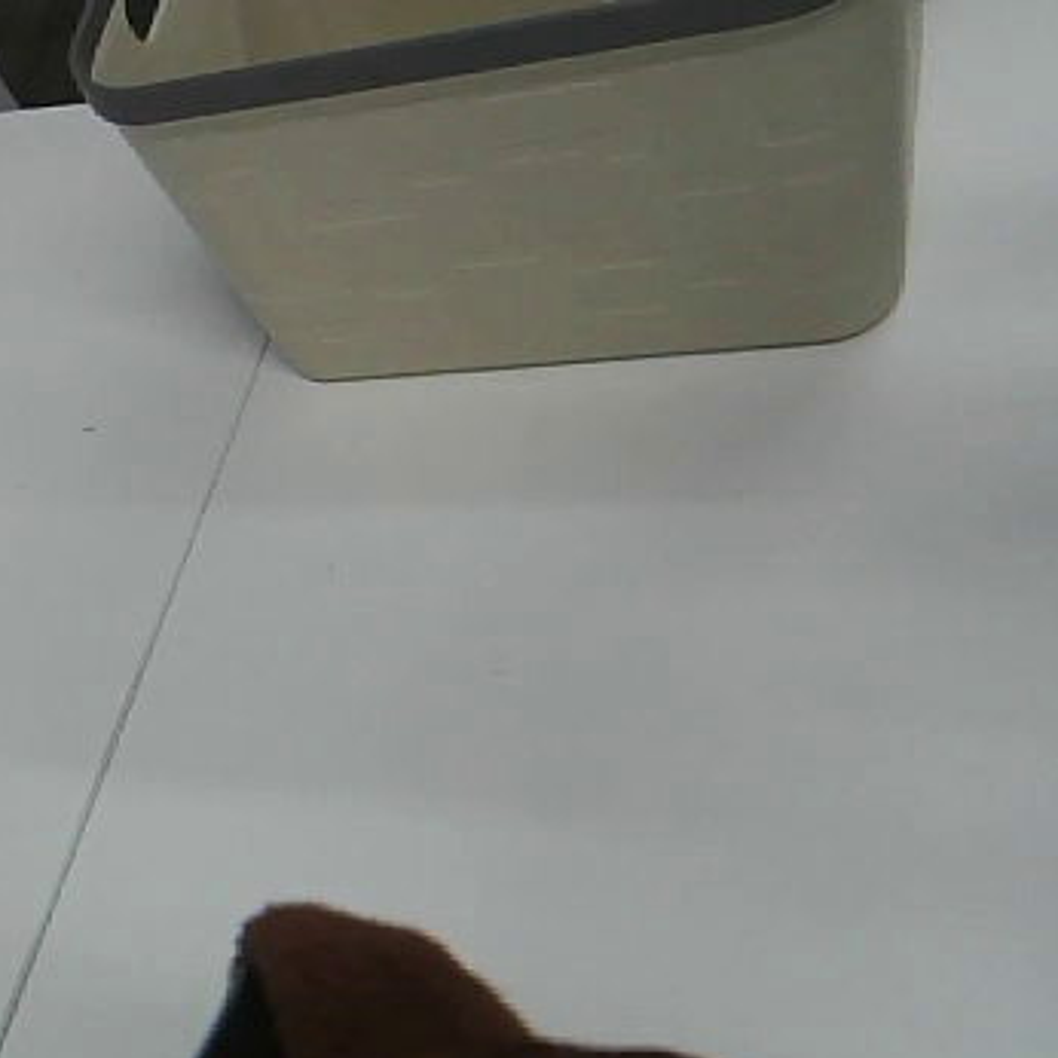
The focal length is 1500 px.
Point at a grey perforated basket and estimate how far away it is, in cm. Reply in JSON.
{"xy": [432, 184], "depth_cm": 66.0}
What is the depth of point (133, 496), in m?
0.828
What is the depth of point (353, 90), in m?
0.620
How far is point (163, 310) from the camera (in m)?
0.893
